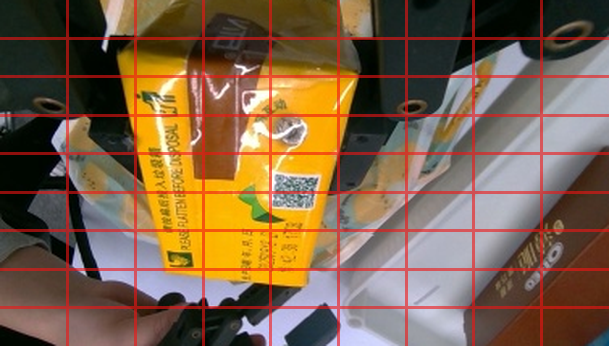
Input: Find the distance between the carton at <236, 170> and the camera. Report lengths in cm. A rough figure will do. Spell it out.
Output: Eight centimetres.
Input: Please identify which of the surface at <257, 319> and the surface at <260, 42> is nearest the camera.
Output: The surface at <260, 42>.
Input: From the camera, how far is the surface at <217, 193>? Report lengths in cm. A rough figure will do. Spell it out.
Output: Eight centimetres.
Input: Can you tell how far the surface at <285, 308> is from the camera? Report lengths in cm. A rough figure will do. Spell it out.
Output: Thirty-nine centimetres.
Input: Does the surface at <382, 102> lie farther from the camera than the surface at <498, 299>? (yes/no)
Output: No.
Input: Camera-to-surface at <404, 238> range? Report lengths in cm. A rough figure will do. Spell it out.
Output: Twenty-seven centimetres.
